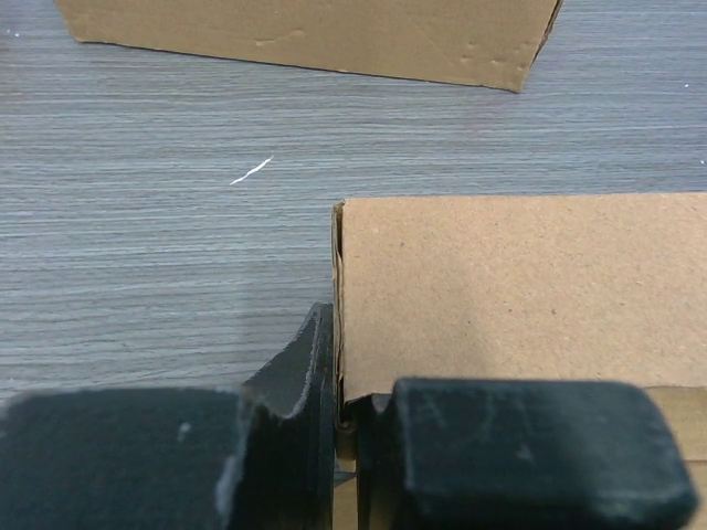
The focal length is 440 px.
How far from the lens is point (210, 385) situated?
0.17 m

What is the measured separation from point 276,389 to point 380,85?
20.6 cm

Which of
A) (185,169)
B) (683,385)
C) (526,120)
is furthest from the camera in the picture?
(526,120)

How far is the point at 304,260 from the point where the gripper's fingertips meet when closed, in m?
0.05

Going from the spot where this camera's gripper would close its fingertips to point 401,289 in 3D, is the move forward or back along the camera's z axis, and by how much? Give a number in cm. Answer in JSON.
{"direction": "back", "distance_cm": 5.8}

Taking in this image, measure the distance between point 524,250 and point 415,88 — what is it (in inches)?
7.01

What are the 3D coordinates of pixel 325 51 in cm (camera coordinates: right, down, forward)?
(-1.6, -12.0, 23.9)

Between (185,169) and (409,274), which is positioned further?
(185,169)

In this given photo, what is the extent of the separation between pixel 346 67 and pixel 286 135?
0.189 feet

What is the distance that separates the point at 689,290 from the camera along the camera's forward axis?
8.7cm

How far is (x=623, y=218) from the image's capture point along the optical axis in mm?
95

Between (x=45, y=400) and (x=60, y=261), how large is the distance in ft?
0.62

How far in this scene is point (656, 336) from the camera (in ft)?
0.27

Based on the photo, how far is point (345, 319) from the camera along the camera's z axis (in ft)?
0.29

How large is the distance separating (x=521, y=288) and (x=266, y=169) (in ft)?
0.51

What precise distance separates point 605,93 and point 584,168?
6.1cm

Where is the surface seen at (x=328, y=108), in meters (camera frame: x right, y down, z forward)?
(-0.014, -0.086, 0.234)

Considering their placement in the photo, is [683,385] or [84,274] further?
[84,274]

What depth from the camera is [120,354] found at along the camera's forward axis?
17.2 cm

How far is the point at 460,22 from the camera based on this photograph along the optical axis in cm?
21.8

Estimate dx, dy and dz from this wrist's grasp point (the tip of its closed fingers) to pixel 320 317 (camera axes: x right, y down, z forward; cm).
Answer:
(-0.7, -0.3, -1.3)

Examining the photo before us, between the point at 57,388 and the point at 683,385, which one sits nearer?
the point at 683,385

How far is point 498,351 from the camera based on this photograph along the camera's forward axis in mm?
84

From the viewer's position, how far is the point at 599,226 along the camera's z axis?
9.4 centimetres

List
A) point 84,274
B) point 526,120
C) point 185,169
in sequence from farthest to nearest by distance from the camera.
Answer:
point 526,120 → point 185,169 → point 84,274

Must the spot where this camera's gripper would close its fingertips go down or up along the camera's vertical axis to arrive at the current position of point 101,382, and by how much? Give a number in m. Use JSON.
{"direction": "down", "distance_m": 0.027}

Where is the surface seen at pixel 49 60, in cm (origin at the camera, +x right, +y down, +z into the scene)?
(-17.3, -11.7, 24.3)
